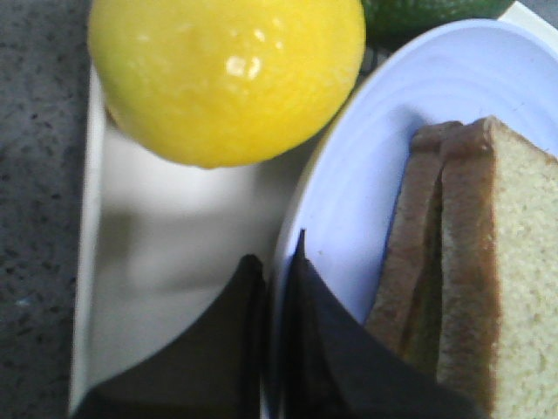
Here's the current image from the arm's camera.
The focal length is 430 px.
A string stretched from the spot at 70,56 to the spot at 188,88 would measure 2.2 inches.
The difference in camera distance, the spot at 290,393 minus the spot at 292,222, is -1.0 inches.
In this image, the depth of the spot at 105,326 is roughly 4.7 inches.
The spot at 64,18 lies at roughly 4.8 inches from the camera.
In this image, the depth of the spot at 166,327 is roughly 5.1 inches.
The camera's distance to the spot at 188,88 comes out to 3.4 inches.
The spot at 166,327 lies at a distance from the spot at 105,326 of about 0.7 inches.
